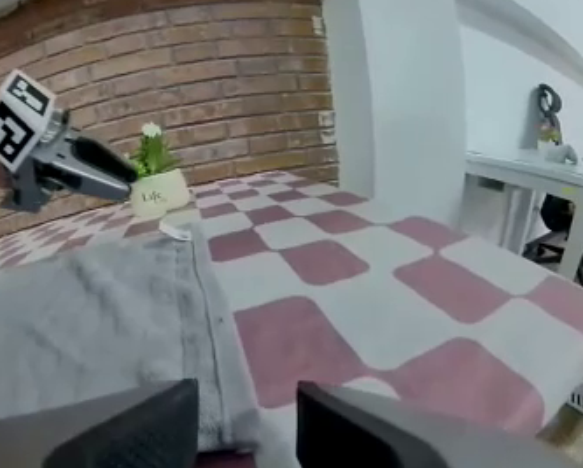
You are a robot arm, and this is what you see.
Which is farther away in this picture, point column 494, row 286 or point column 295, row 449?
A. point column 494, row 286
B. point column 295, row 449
A
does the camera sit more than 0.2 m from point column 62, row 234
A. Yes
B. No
A
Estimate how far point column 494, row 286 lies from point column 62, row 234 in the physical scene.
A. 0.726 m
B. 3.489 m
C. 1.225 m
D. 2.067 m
A
